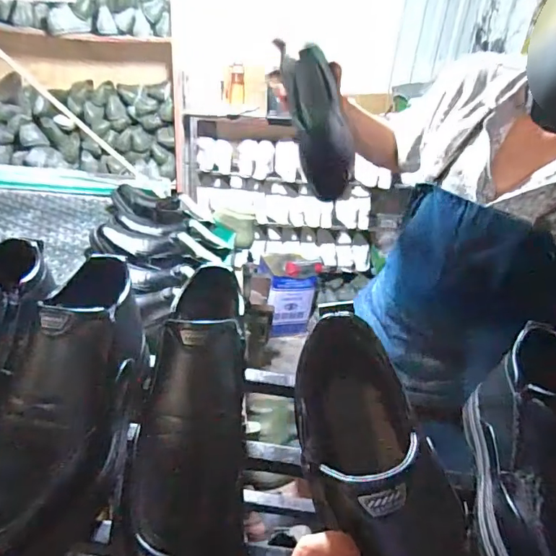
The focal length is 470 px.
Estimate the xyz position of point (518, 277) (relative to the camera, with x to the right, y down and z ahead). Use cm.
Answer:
(38.2, -0.1, 74.6)

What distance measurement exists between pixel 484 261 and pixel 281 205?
1611 millimetres

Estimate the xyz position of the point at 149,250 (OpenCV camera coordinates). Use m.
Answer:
(-0.298, -0.063, 1.092)

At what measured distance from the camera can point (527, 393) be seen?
409 millimetres

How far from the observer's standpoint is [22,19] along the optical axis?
1.738 metres

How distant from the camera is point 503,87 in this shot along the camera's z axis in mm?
744

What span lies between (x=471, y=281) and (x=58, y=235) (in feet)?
3.125

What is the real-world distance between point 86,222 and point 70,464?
967 millimetres

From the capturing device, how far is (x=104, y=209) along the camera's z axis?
132.5 centimetres

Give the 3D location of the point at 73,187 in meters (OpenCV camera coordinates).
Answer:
(-0.629, -0.279, 1.446)

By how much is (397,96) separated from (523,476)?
2.214m

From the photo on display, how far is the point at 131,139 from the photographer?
201.2 cm

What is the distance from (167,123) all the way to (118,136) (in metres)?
0.217

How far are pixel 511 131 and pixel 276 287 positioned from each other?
1.554 metres

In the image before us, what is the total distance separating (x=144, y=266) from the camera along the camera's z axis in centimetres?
101.7

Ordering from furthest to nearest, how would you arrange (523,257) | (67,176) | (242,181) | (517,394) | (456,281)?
(242,181)
(67,176)
(456,281)
(523,257)
(517,394)

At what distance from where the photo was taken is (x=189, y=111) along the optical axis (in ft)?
6.827

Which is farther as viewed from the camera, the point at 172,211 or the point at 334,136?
the point at 172,211

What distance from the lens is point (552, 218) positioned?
68.9 cm

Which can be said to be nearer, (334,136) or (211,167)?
(334,136)

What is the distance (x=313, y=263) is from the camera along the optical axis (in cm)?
216.6

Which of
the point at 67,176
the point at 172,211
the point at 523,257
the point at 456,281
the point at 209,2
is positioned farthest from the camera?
the point at 209,2
